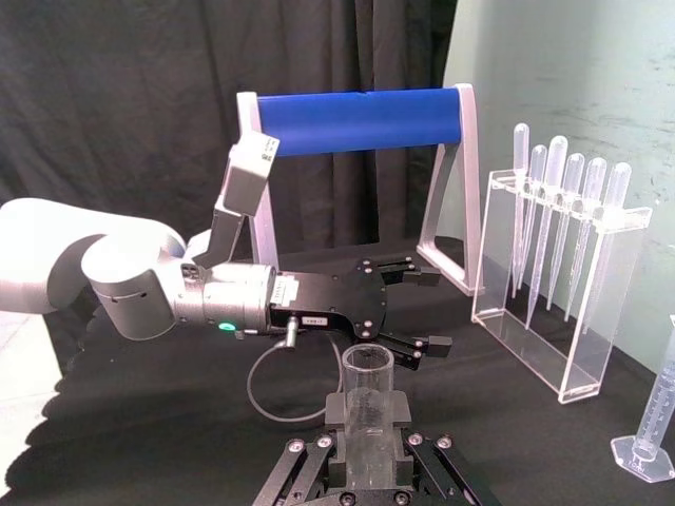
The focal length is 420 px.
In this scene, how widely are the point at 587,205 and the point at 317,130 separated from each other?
0.290 metres

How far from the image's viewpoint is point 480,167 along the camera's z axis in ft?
3.791

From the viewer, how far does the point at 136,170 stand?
1.148 metres

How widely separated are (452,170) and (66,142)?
3.449 feet

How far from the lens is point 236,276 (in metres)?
0.339

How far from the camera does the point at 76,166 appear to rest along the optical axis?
3.774ft

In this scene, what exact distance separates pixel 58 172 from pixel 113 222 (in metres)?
1.012

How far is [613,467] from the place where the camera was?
1.069ft

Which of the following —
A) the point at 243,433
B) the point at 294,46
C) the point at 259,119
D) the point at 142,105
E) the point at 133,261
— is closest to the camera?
the point at 133,261

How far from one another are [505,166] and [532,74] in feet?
0.723

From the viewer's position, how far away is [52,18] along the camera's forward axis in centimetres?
100.4

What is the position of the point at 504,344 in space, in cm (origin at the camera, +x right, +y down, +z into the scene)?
(18.4, 9.6, 46.8)

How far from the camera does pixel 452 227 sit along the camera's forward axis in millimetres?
822

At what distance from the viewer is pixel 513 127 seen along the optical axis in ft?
3.269

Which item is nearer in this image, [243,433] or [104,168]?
[243,433]

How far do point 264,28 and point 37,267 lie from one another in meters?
0.896

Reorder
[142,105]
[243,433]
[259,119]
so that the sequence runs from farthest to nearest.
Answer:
1. [142,105]
2. [259,119]
3. [243,433]

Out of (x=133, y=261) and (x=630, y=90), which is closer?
(x=133, y=261)

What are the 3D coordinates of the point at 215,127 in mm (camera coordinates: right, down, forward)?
(-336, -354, 1104)

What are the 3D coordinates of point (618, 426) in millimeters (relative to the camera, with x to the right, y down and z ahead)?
(243, 147, 361)

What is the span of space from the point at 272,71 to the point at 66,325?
0.988 metres

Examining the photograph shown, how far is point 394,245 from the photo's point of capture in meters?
0.741

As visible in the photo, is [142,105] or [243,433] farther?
[142,105]
